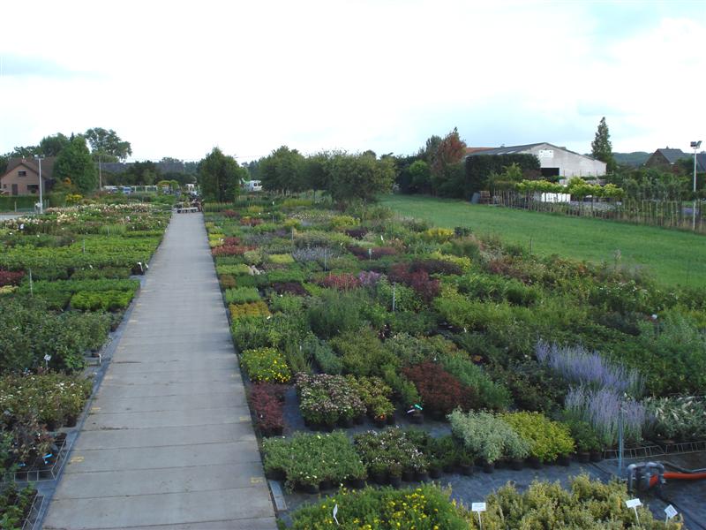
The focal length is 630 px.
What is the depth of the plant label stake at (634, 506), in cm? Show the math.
Endpoints: (625, 501), (639, 524)
Real span ≈ 21.6 cm
Span in pixels = √((639 − 625)² + (524 − 501)²) = 27 px
Distance from the camera = focal length × real span ÷ span in pixels = 630 × 21.6 ÷ 27 = 504.0 cm
